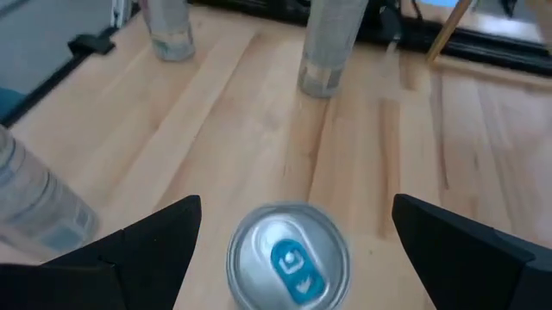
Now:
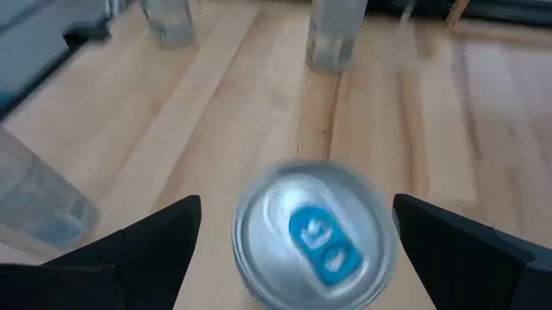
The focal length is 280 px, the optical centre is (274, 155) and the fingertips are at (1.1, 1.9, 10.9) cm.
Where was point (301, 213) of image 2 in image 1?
[281, 245]
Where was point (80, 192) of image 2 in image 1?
[83, 201]
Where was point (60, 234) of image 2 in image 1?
[63, 240]
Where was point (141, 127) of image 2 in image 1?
[141, 139]
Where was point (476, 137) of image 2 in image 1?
[445, 168]
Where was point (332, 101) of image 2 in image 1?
[319, 124]
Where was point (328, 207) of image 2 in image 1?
[302, 241]
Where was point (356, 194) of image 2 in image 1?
[327, 232]
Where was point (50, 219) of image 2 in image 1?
[54, 226]
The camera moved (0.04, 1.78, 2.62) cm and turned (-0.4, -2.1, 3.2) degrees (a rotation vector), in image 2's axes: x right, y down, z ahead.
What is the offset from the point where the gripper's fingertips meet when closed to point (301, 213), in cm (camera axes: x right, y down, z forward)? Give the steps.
In image 1: (281, 245)
Lens distortion: small
Without the rotation = (281, 245) rotated by (0.4, 2.1, -3.2) degrees = (296, 242)
Shift in y = 242 - 213 = 29 px
Pixels from centre = 242 - 155 = 87 px
Depth = (focal length * move down - pixels from centre * move ahead) / shift = (280 * 1.78 - 87 * 2.62) / 29 = (498.4 - 227.94) / 29 = 270.46 / 29 = 9.3 cm
Right of the camera = (x - centre x) * depth / focal length = (301 - 274) * 9.3 / 280 = 0.9 cm
Down from the camera = (y - centre y) * depth / focal length = (213 - 155) * 9.3 / 280 = 1.9 cm
From the fingertips = (right, down, depth) - fingertips = (0.9, 1.9, 9.3) - (1.1, 1.9, 10.9) = (-0.2, 0.0, -1.6) cm
Would the fingertips close on that exact spot? yes
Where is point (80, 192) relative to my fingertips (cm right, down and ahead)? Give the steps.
In image 1: (83, 201)
Lens distortion: small
Without the rotation = (83, 201) rotated by (0.4, 2.1, -3.2) degrees = (101, 208)
Shift in x = 101 - 80 = 21 px
Pixels from centre = 101 - 274 = -173 px
Depth = (focal length * move right - pixels from centre * move ahead) / shift = (280 * 0.04 - (-173) * 2.62) / 21 = (11.2 - (-453.26)) / 21 = 464.46 / 21 = 22.1 cm
Right of the camera ≈ -15.5 cm
Down from the camera ≈ 2.9 cm
From the fingertips = (right, down, depth) - fingertips = (-15.5, 2.9, 22.1) - (1.1, 1.9, 10.9) = (-16.6, 1.0, 11.2) cm
Would the fingertips close on that exact spot? no
